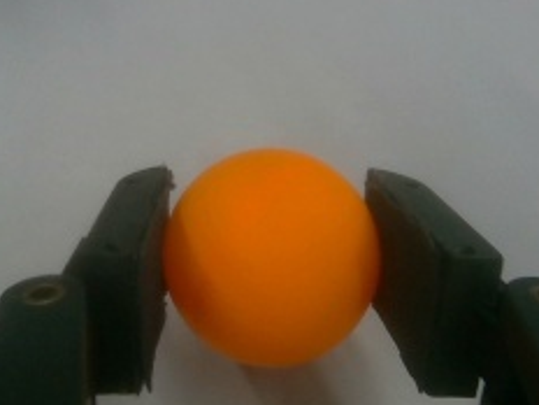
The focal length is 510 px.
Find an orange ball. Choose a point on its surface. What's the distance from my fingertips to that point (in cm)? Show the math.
Where the fingertips would meet: at (259, 201), depth ≈ 11.2 cm
Orange ball: at (270, 247), depth ≈ 7.5 cm
Forward = object depth - fingertip depth = 7.5 - 11.2 = -3.7 cm
Right of the fingertips ≈ -0.1 cm
Down from the fingertips ≈ 0.5 cm
Total distance = √(forward² + right² + down²) = √((-3.7)² + (-0.1)² + 0.5²) = 3.7 cm
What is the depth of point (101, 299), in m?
0.069
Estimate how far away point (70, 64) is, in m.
0.168
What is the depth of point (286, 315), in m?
0.075
